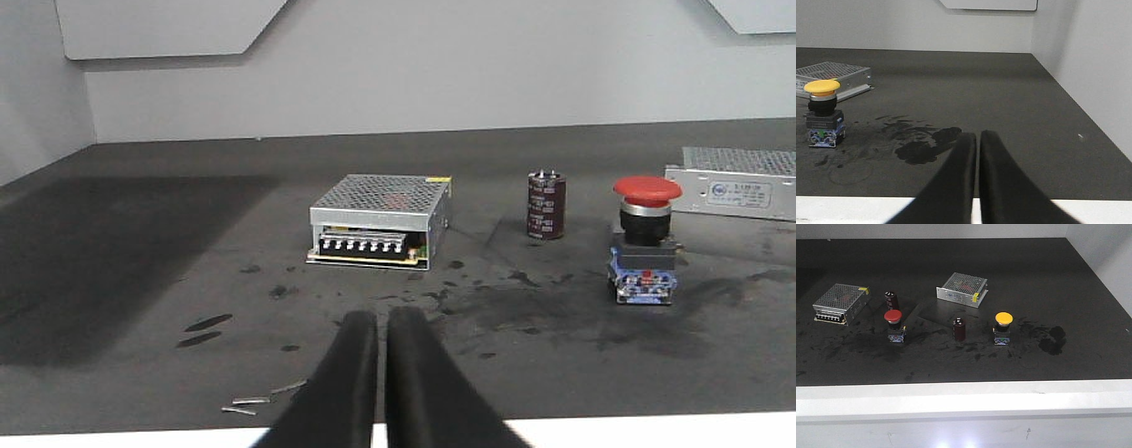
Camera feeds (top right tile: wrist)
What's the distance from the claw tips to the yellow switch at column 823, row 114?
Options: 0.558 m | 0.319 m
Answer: 0.319 m
